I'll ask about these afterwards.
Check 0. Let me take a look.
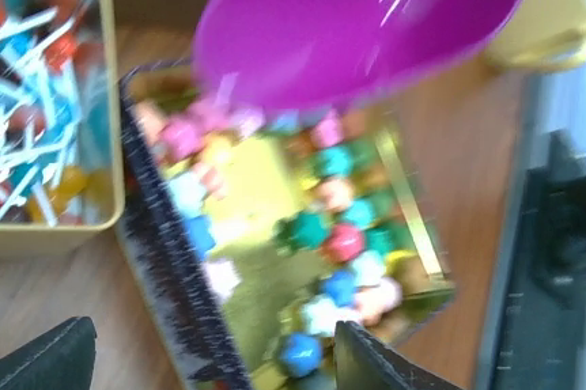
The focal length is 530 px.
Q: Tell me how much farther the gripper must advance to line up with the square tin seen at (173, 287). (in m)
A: It's 0.064 m.
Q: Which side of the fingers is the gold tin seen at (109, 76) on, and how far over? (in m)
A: Maybe 0.046 m to the left.
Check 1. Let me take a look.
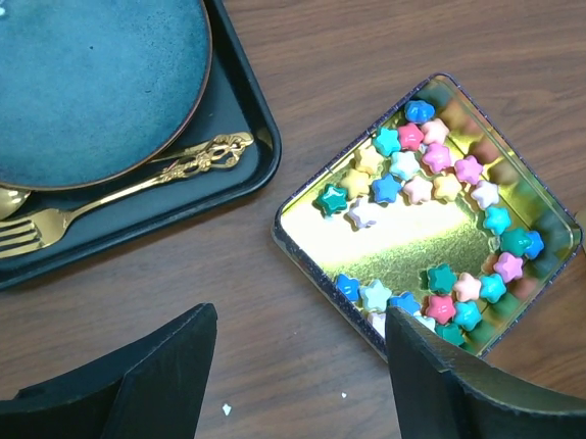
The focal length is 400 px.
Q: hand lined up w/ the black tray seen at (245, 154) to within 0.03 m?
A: no
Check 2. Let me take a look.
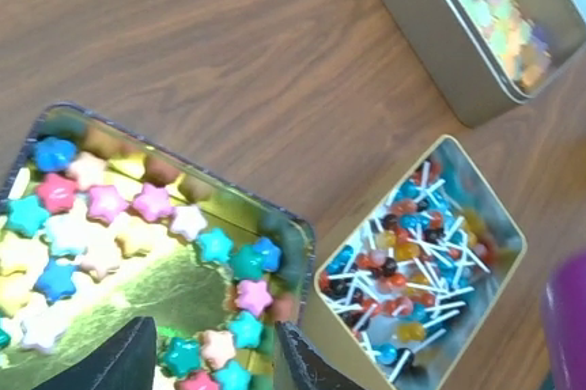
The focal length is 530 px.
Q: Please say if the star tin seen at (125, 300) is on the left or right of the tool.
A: Left, I think.
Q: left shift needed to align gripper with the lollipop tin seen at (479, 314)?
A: no
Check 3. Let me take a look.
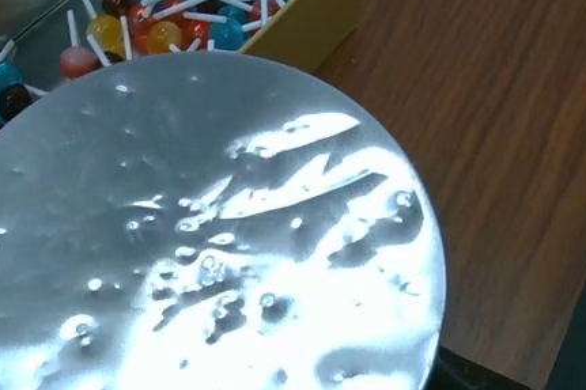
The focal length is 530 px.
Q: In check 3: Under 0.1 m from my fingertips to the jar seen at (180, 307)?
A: yes
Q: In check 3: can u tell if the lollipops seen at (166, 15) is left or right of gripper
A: Left, that's it.
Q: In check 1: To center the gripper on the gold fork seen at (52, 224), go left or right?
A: Hmm, left.
